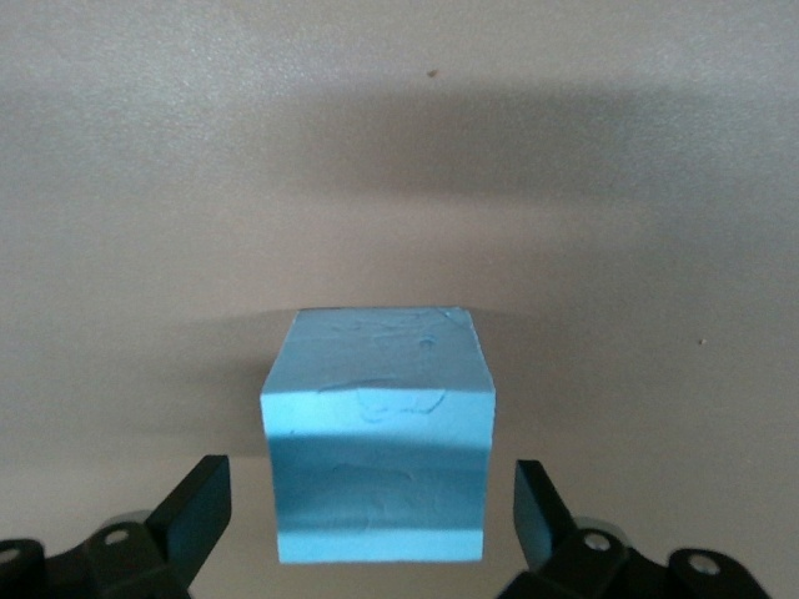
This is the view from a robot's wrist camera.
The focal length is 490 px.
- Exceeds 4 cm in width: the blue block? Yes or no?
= Yes.
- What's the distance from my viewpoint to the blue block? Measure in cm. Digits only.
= 12.0
